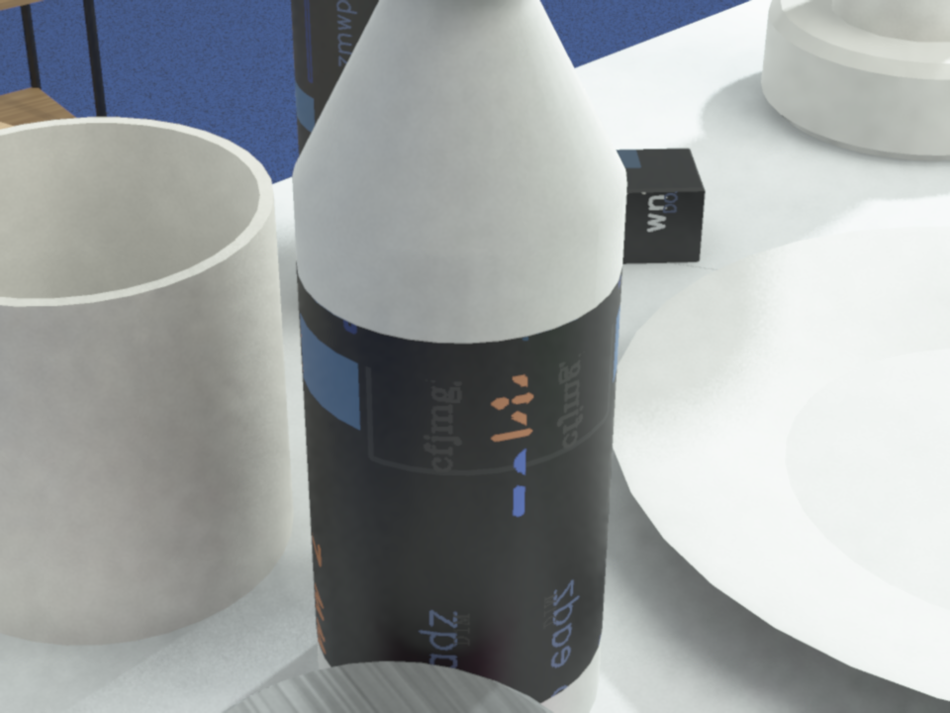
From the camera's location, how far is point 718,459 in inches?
17.43

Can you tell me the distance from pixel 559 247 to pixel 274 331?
10.9cm

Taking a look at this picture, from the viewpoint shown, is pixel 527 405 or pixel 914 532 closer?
pixel 527 405

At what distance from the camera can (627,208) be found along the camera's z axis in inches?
21.06

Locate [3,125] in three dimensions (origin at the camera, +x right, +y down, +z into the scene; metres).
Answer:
(-0.128, -0.063, 0.493)

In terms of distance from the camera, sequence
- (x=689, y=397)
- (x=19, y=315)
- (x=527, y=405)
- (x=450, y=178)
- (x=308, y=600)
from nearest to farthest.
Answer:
(x=450, y=178) < (x=527, y=405) < (x=19, y=315) < (x=308, y=600) < (x=689, y=397)

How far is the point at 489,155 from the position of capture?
303 mm

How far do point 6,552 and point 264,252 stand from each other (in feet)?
0.280

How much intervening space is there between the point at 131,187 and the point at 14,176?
0.027 m

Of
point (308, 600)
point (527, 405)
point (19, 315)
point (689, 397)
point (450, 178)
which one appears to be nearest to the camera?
point (450, 178)

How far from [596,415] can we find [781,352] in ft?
0.528

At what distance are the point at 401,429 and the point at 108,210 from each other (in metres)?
0.143

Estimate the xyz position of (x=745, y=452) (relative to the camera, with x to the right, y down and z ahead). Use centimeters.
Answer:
(6.7, 2.4, 45.0)

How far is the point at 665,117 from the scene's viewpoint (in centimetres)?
63.4

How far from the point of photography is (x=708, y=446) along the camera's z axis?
0.446 metres

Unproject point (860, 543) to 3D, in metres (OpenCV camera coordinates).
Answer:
(0.091, 0.044, 0.426)

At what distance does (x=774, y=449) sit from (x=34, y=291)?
188 millimetres

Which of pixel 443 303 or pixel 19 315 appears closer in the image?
pixel 443 303

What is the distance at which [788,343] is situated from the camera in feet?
1.609

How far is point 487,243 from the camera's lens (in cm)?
30.4

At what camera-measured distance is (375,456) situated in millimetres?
331

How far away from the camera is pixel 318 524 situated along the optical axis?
35.6cm
